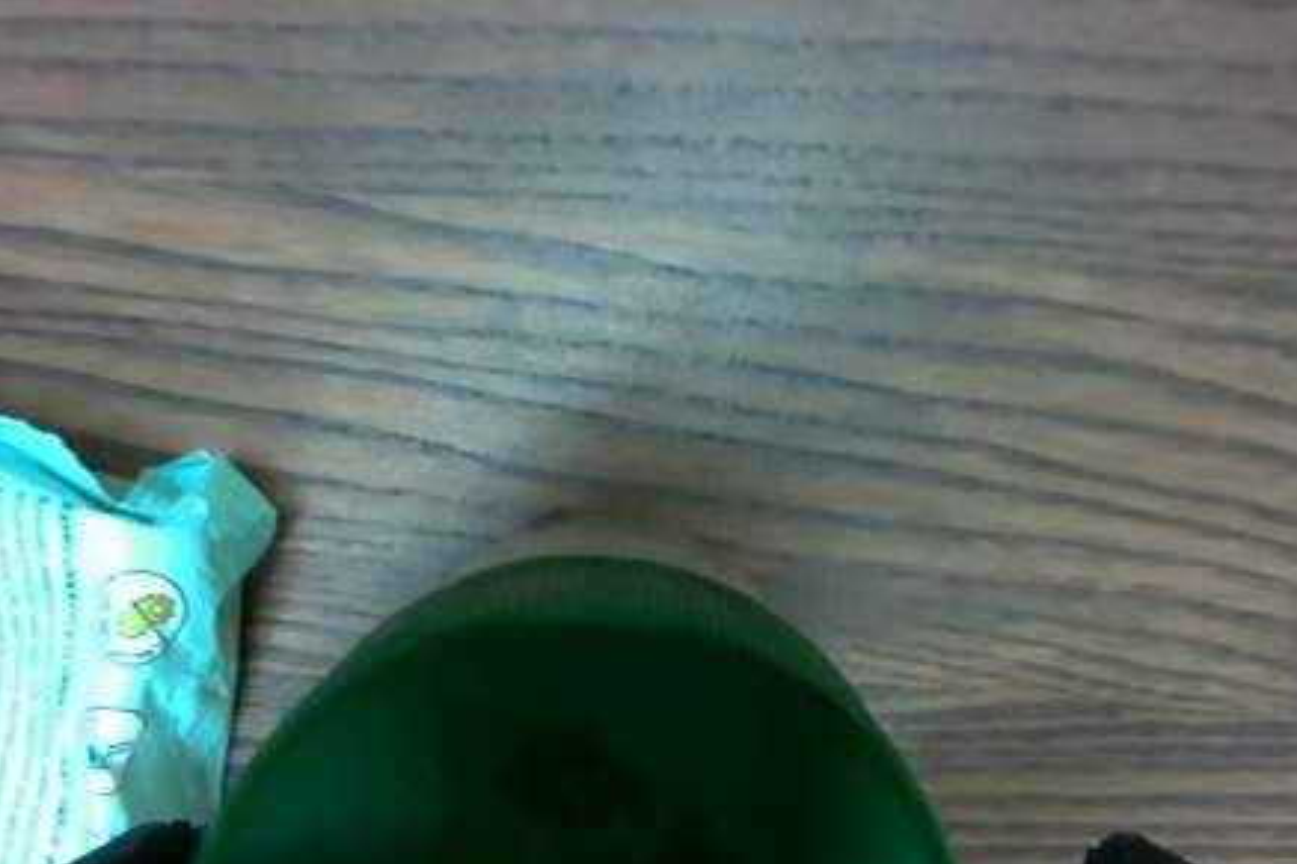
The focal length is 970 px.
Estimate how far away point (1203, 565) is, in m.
0.161
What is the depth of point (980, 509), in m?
0.159
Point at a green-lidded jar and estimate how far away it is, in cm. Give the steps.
Position in the image: (580, 853)
Edge pixels: (232, 797), (921, 797)
Size in pixels = 921 - 232 = 689 px
Real size ~ 5.7 cm
Distance = focal length * real size / size in pixels = 970 * 5.7 / 689 = 8.0 cm
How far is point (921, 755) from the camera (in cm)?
16.2
